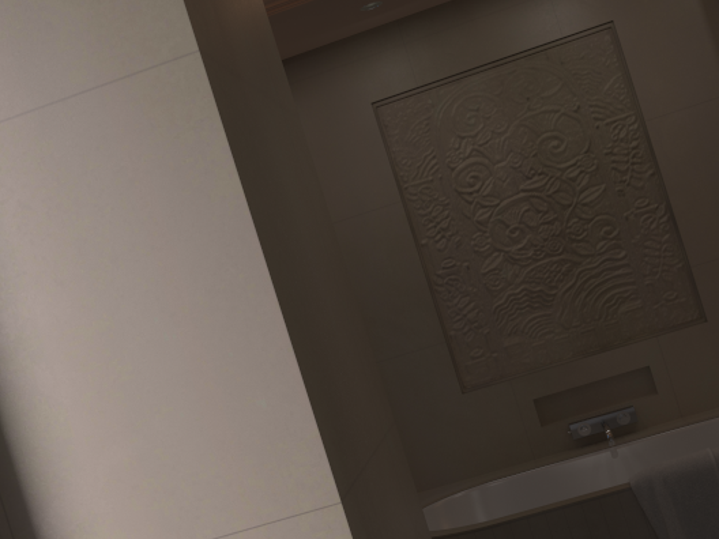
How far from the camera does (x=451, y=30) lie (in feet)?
17.2

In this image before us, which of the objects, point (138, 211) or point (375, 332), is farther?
point (375, 332)

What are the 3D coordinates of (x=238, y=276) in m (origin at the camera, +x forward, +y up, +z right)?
(1.62, -0.01, -0.16)

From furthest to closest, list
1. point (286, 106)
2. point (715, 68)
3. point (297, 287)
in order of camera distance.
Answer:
point (715, 68) → point (286, 106) → point (297, 287)

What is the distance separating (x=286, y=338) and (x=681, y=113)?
3.87m

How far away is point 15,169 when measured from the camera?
1652mm

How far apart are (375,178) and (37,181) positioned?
12.1ft

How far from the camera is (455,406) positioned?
17.2 feet

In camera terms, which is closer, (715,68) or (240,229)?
(240,229)

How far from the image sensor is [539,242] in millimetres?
5231

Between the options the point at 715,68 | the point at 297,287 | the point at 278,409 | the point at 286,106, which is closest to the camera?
the point at 278,409

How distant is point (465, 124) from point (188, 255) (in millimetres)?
3748

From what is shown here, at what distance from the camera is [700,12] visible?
201 inches

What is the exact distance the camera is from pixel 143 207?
1631mm

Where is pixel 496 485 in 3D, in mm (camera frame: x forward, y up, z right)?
(5071, -908, 575)

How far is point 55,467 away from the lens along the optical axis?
1651mm

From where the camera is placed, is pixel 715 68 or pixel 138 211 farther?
pixel 715 68

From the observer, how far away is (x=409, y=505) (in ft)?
7.30

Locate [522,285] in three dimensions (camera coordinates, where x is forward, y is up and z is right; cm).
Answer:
(524, -7, 70)

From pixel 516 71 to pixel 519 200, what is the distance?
552mm

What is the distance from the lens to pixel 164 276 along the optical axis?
5.34ft

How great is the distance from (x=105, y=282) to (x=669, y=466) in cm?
290

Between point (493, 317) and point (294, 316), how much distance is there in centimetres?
362
